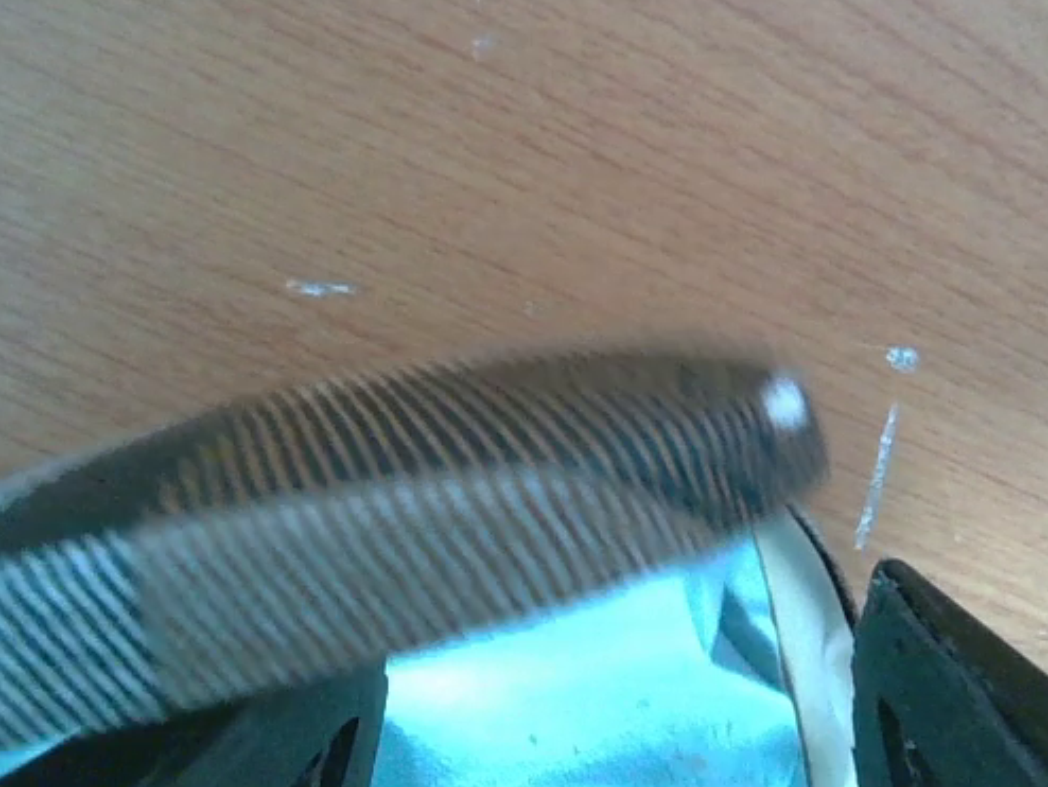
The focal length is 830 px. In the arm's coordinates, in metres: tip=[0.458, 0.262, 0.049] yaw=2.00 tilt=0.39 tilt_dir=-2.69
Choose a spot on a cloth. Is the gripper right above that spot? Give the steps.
Cloth: pixel (588, 713)
Spot straight below the gripper: (621, 491)
Offset right in the picture ≈ -0.005 m
Offset up in the picture ≈ -0.035 m
Picture right, in the arm's axes = (cos(yaw), sin(yaw)) = (cos(2.00), sin(2.00)) = (-0.416, 0.909)
Picture up, in the arm's axes = (-sin(yaw), cos(yaw)) = (-0.909, -0.416)
Move = offset right × picture right + offset up × picture up = -0.005 × (-0.416, 0.909) + (-0.035) × (-0.909, -0.416) = (0.034, 0.010) m
Target = tip + move = (0.458, 0.262) + (0.034, 0.010) = (0.492, 0.272) m
Distance to move = √(0.034² + 0.010²) = 0.035 m
Lined up (within 0.02 m)? 0.035 ≥ 0.02, so no
